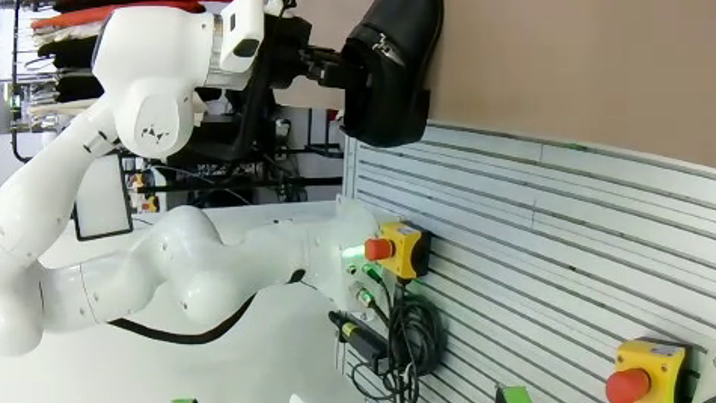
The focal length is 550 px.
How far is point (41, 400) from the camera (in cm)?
118.9
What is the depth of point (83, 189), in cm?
109.0
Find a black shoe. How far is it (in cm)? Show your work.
Position in the image: (397, 33)
Edges: (353, 33), (435, 46)
Apparent span = √((435 - 353)² + (46 - 33)²) = 83 px
True span ≈ 10.0 cm
Depth = focal length · true span / apparent span = 550 · 10.0 / 83 = 66.3 cm
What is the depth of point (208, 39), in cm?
56.0
